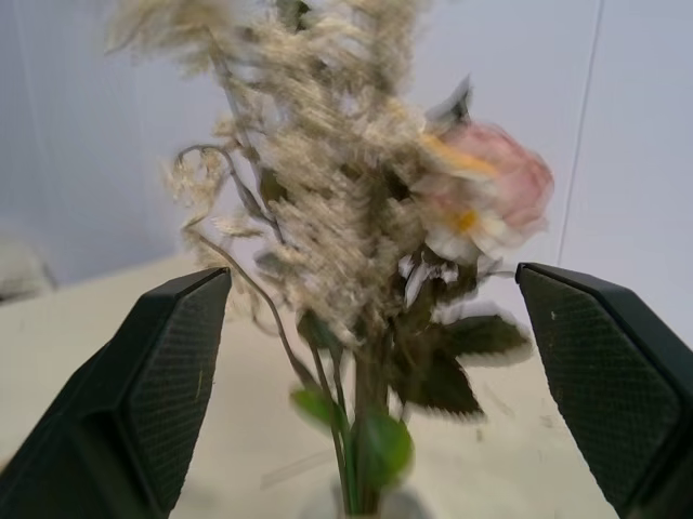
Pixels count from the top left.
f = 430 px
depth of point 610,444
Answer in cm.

6.8 cm

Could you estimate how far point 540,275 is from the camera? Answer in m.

0.093 m

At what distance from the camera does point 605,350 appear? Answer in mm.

69 mm

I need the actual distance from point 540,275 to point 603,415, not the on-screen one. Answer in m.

0.032 m

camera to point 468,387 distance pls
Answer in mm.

150 mm

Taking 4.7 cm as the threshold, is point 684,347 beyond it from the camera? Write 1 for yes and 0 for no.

1

